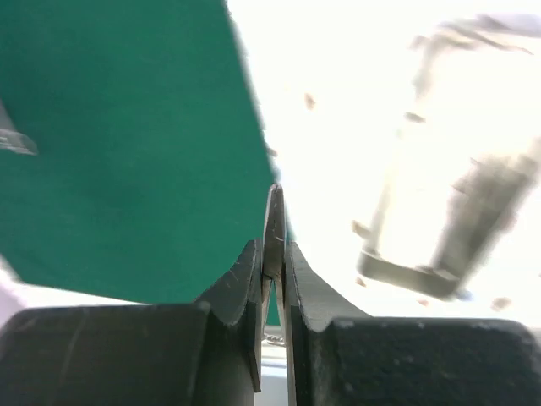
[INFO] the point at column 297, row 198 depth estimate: 30.4 centimetres
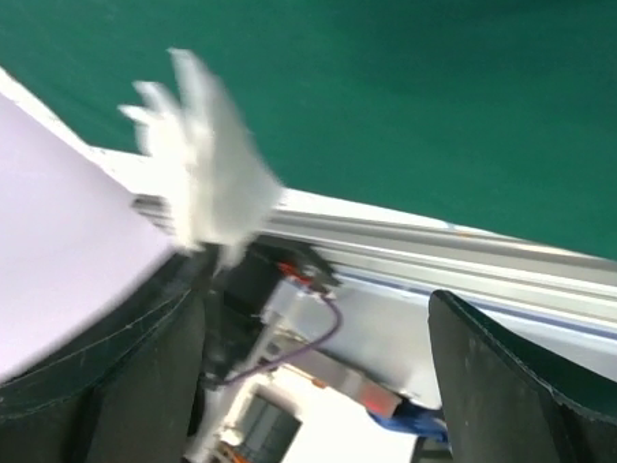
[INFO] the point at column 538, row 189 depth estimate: 24.2 centimetres
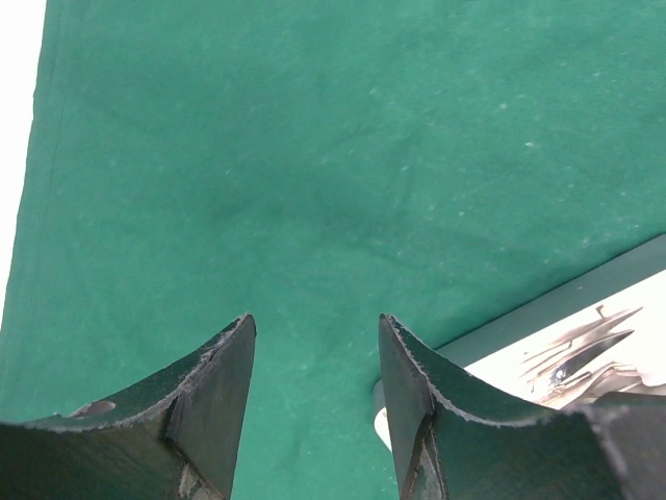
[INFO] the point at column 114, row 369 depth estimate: 25.4 centimetres
